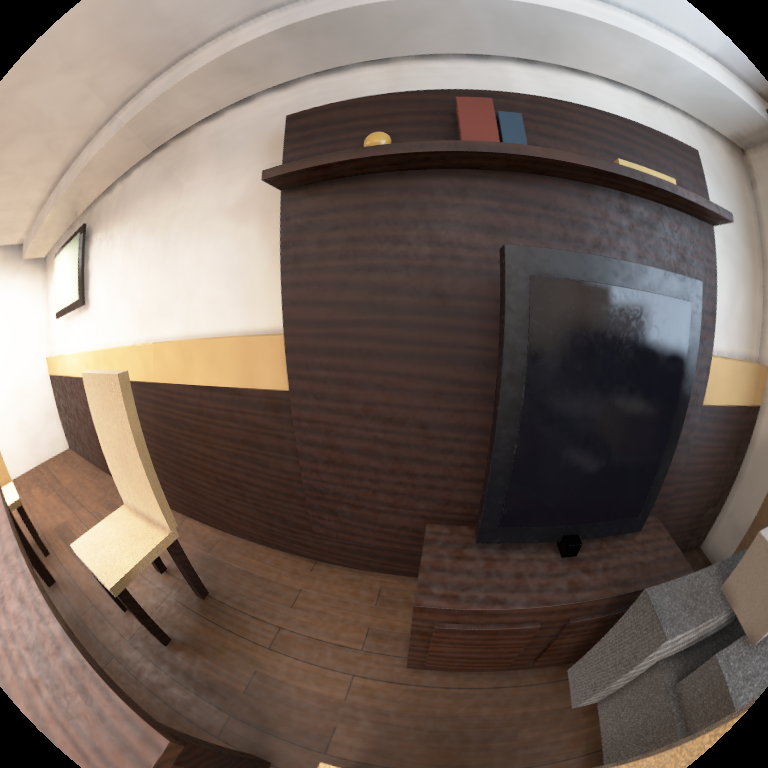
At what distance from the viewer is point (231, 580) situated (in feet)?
3.908

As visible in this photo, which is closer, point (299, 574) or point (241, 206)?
point (241, 206)

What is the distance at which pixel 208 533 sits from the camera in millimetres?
1512

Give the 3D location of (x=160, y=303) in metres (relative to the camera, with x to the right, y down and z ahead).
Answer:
(-1.266, -0.456, 1.291)

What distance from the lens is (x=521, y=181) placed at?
71.8 cm

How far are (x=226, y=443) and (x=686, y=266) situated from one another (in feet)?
7.125

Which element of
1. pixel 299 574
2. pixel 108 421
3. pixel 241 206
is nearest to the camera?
pixel 108 421

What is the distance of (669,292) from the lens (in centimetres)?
49.8

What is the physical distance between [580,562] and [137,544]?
168.2 centimetres

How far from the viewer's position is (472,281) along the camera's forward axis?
0.851m

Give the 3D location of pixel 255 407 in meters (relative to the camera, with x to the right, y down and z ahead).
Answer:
(-0.558, 0.102, 1.195)

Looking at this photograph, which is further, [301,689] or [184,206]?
[184,206]

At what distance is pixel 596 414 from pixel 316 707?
139.6cm

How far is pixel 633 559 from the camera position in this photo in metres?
0.613

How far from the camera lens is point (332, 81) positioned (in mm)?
802

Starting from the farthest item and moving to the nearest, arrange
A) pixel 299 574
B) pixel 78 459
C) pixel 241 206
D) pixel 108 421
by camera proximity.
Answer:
pixel 78 459 → pixel 299 574 → pixel 241 206 → pixel 108 421

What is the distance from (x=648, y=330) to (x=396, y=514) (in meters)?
1.118

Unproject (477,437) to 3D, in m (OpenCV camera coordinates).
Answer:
(0.328, 0.188, 0.987)

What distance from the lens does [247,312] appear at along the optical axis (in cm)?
118.5

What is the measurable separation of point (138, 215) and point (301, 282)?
1.457m

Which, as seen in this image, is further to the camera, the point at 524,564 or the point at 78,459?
the point at 78,459

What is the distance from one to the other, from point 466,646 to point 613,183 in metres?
1.569

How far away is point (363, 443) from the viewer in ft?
3.564
